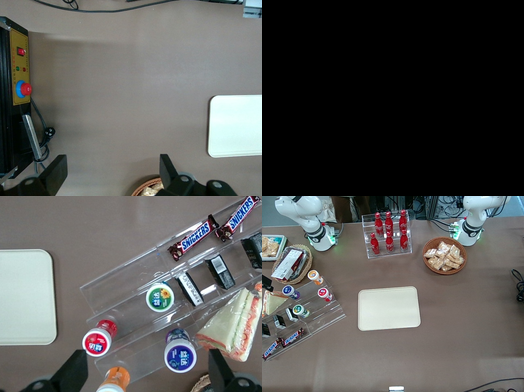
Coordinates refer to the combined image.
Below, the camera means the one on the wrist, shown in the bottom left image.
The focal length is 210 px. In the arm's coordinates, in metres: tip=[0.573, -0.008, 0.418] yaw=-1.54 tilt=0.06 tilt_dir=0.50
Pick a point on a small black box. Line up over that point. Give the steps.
Small black box: at (188, 287)
Going straight down, the gripper lands at: (162, 296)
Gap right in the picture ≈ 0.053 m
Gap up in the picture ≈ 0.013 m
Picture right, in the arm's axes = (cos(yaw), sin(yaw)) = (cos(-1.54), sin(-1.54)) = (0.031, -1.000)
Picture up, in the arm's axes = (-sin(yaw), cos(yaw)) = (1.000, 0.031)
Move = gap right × picture right + gap up × picture up = 0.053 × (0.031, -1.000) + 0.013 × (1.000, 0.031) = (0.015, -0.053) m
New position = tip + move = (0.573, -0.008) + (0.015, -0.053) = (0.588, -0.061) m
Length of the move = √(0.015² + (-0.053)²) = 0.055 m
Lined up before moving (within 0.02 m)? 0.055 ≥ 0.02, so no
